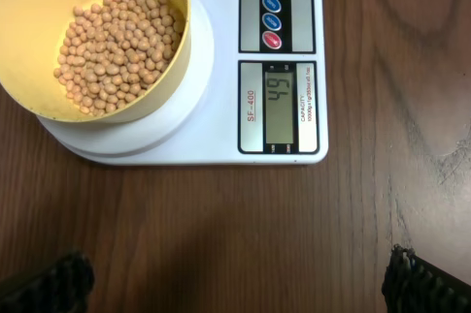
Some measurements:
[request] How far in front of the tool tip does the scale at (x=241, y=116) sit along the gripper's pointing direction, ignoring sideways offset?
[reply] That'd be 13.6 cm.
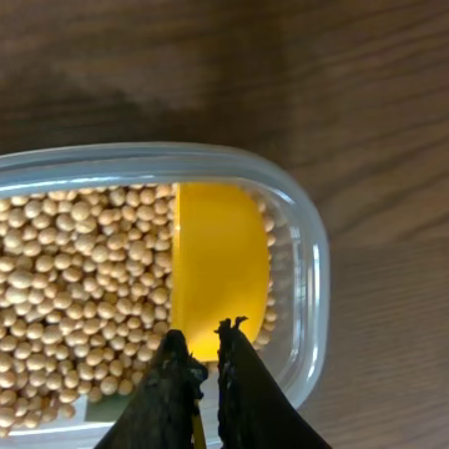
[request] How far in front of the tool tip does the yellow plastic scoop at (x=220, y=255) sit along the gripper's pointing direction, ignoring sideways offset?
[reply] That'd be 6.4 cm.
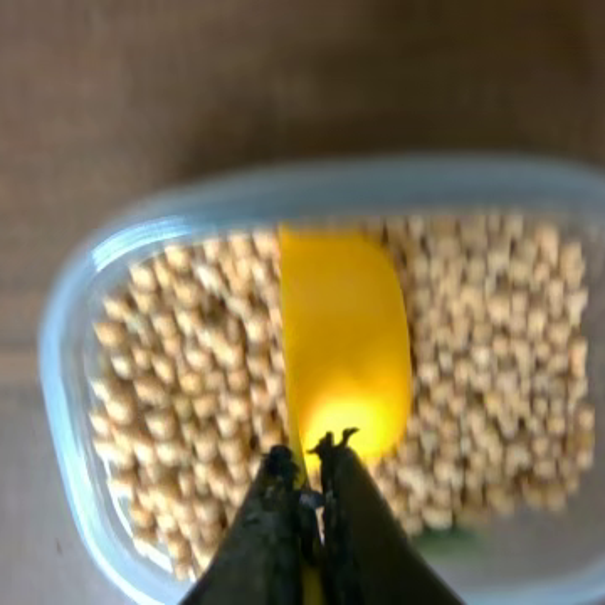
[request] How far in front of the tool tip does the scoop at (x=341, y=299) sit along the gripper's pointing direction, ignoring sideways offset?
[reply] That'd be 4.7 cm.
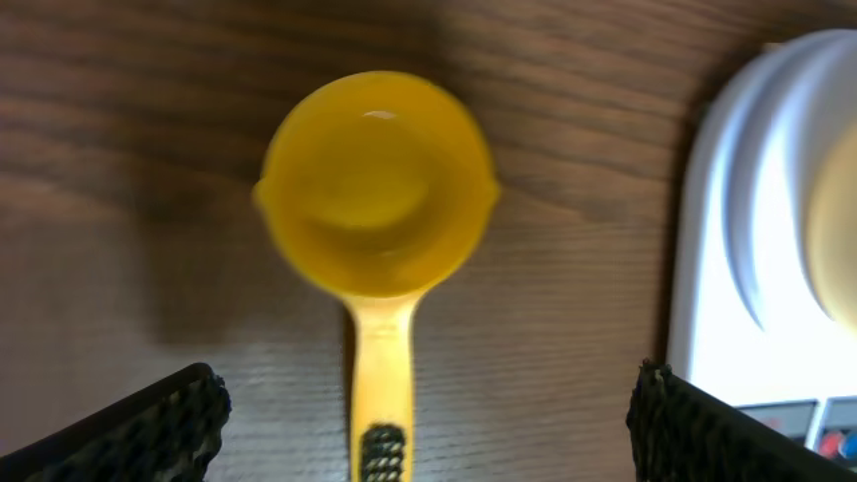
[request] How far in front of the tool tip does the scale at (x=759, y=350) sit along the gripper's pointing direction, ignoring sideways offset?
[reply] That'd be 7.3 cm.
